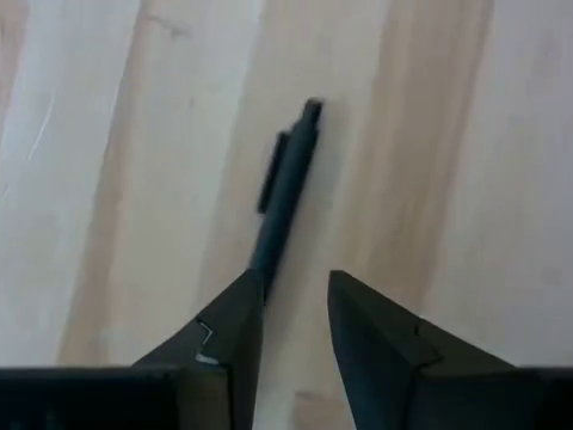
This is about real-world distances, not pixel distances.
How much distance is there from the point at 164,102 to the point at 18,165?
0.06m

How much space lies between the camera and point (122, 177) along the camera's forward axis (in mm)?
141

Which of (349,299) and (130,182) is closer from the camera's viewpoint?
(349,299)

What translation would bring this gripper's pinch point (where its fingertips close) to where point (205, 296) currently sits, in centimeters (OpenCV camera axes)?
(-3.2, 1.0, 2.9)

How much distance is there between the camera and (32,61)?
0.471ft

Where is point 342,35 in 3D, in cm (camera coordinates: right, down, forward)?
(1.9, -6.4, 13.9)

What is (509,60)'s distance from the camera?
13.7cm

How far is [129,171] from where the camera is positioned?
14.1 centimetres

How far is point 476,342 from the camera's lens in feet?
0.45

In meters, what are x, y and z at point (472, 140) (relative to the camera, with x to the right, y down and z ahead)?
(0.063, -0.026, 0.137)

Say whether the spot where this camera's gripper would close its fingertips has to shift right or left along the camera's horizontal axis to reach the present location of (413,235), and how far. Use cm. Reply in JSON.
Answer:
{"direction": "right", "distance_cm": 4.1}

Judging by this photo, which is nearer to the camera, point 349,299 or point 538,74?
point 349,299

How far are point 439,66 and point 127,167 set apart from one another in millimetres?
118

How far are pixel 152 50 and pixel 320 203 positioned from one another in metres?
0.09

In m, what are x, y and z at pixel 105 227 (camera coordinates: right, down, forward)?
(-0.068, 0.005, 0.141)

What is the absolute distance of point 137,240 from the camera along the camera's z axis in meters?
0.14

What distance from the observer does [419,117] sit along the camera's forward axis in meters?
0.14

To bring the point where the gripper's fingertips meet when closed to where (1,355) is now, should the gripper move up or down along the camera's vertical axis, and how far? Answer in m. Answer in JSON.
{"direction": "down", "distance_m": 0.035}

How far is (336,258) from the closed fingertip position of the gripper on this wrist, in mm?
32

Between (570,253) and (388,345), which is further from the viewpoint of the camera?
(570,253)

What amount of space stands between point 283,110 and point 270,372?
0.09 meters

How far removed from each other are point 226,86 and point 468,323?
4.69 inches

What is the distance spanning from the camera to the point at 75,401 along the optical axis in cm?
3.4

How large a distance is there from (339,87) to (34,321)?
0.14m

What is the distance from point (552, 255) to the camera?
0.445 ft
